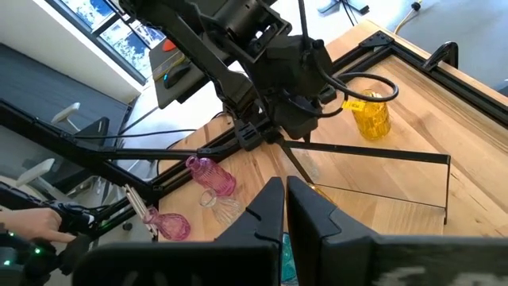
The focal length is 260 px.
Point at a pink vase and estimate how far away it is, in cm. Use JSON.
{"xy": [210, 175], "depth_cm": 56.9}
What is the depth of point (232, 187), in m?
0.611
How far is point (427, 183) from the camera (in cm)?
41.8
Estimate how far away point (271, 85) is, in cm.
38.0
